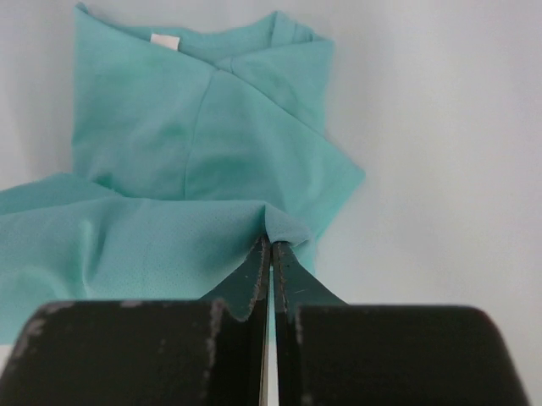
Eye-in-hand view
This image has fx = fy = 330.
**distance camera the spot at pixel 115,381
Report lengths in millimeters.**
31 millimetres

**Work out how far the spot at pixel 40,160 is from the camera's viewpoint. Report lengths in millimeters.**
305 millimetres

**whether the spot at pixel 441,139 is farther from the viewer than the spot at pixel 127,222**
yes

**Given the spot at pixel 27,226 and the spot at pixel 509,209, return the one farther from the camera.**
the spot at pixel 509,209

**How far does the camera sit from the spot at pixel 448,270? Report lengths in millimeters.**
263 millimetres

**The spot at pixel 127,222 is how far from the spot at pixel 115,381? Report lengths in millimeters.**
134 millimetres

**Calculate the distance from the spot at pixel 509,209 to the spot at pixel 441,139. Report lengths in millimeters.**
74 millimetres

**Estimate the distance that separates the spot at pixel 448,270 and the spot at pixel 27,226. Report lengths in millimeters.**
276 millimetres

